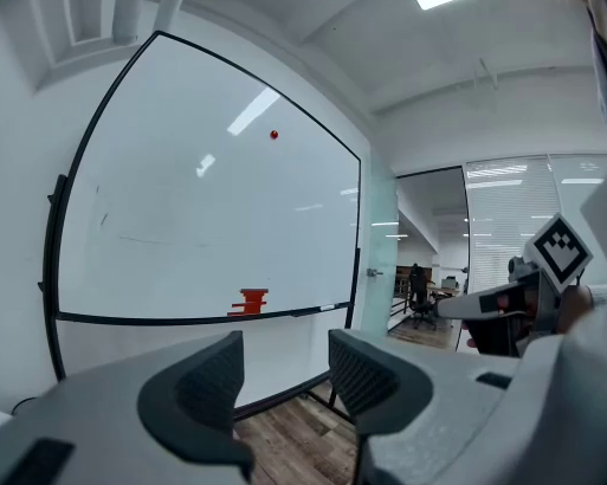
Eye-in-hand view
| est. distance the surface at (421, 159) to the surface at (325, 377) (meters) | 2.8 |
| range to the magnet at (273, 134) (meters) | 0.6 |
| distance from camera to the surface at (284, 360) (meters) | 1.0 |
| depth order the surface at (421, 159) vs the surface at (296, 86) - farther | surface at (421, 159) |
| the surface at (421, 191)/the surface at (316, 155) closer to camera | surface at (316, 155) |
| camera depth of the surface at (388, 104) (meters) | 2.2 |
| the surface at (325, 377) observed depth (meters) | 1.3 |
